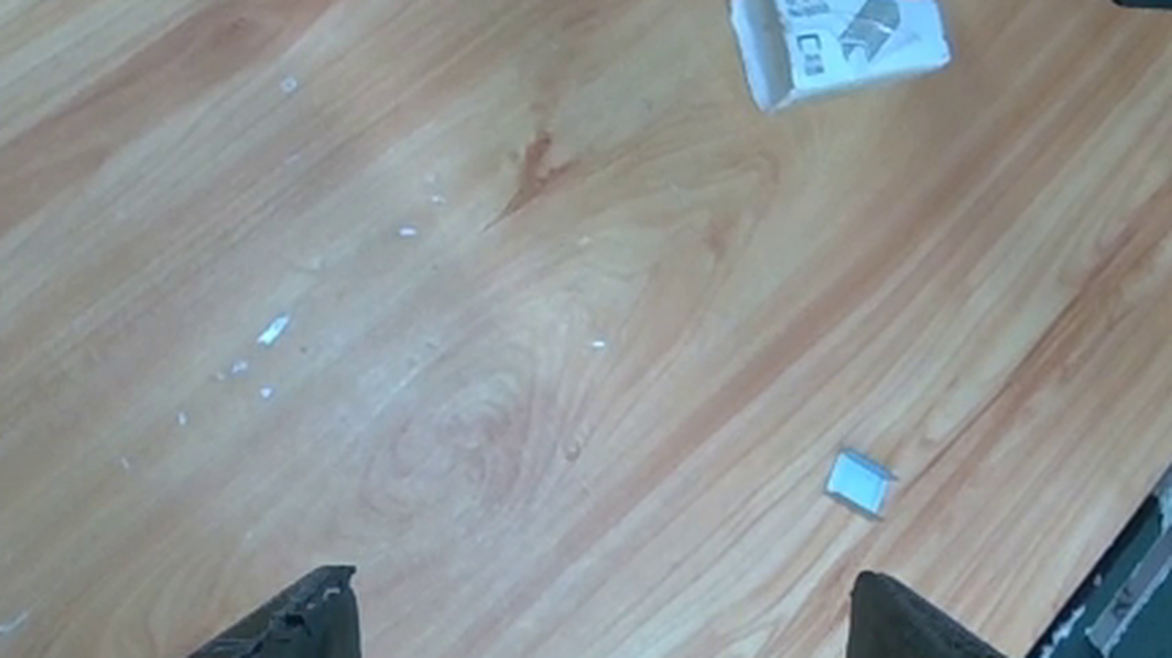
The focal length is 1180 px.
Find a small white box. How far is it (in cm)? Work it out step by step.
Pixel: (841, 23)
Endpoints: (739, 51), (937, 2)
Span in pixels = √((937 - 739)² + (51 - 2)²) = 204 px
Actual span ≈ 5.6 cm
Distance = focal length × actual span / span in pixels = 1180 × 5.6 / 204 = 32.4 cm
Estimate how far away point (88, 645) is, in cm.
23.6
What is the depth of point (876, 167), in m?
0.332
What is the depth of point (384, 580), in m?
0.264
